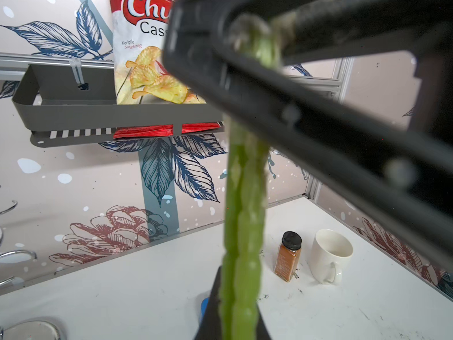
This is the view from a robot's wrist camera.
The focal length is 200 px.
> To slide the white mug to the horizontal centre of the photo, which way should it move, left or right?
Left
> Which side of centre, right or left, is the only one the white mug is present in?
Right
